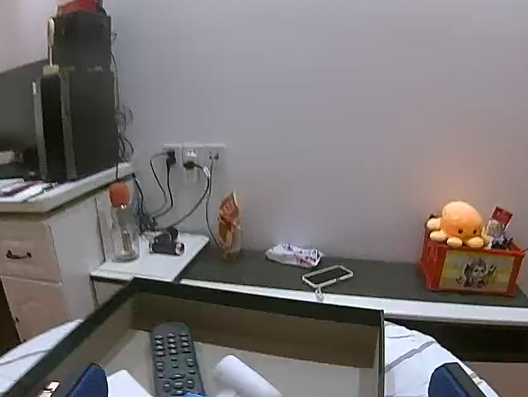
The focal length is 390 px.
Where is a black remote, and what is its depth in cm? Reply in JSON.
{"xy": [173, 351], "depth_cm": 35.3}
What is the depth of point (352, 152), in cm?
123.4
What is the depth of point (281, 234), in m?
1.392
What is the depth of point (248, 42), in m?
1.150
